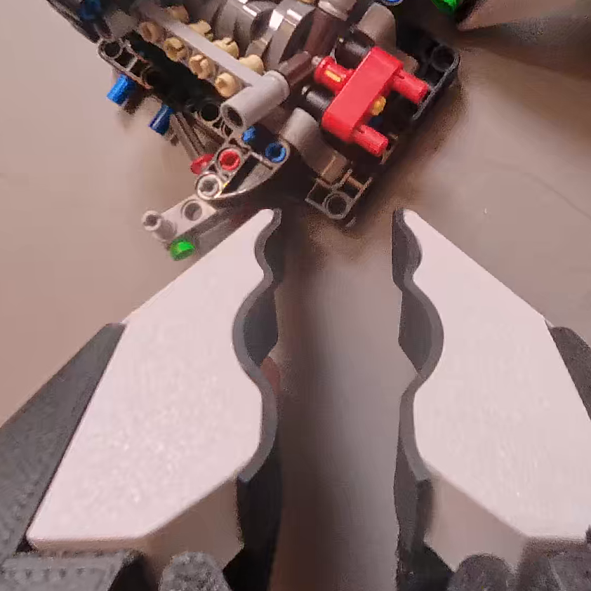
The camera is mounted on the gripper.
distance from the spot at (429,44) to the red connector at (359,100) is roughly 0.033 meters
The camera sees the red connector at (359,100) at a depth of 0.130 meters.
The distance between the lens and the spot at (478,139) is 0.152 meters.
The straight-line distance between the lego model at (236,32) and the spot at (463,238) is 0.078 meters.
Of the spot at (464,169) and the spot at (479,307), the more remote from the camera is the spot at (464,169).
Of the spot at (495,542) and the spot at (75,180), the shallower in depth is the spot at (495,542).
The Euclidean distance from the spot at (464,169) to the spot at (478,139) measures 0.009 meters.
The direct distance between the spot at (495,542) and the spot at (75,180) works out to 0.151 meters.
